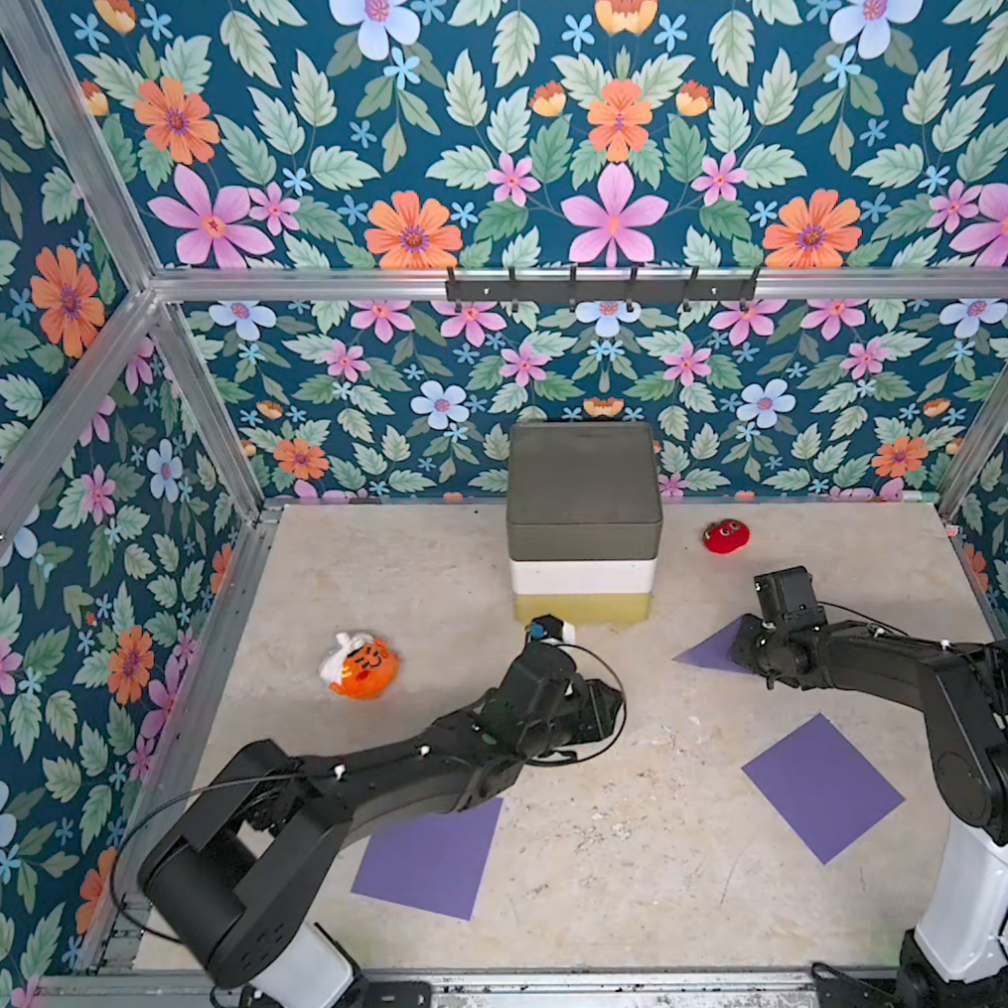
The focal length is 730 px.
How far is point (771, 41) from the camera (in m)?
0.752
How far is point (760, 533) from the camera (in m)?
1.185
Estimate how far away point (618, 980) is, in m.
0.782
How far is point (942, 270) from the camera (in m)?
0.955
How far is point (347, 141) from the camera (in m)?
0.824
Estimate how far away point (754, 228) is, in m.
0.911
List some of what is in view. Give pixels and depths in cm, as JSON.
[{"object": "small red toy", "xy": [724, 537], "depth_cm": 113.8}]
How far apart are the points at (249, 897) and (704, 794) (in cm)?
60.0
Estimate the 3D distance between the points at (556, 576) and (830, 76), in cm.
64.9
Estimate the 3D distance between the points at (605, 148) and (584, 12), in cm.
13.2
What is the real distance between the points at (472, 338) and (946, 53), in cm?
63.3
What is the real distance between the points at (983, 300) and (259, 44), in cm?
93.5
